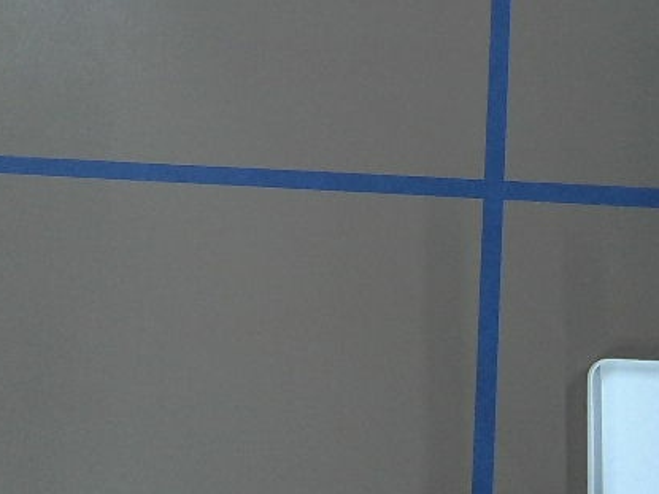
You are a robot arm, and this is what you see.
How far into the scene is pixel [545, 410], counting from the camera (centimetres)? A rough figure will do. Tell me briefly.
37 centimeters.
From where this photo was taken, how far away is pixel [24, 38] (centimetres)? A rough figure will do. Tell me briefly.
It's roughly 41 centimeters from the lens.
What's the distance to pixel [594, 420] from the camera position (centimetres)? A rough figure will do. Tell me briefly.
Around 36 centimeters.
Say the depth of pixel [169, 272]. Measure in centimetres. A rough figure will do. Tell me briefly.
Somewhere near 39 centimeters.
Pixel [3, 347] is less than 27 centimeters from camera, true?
no
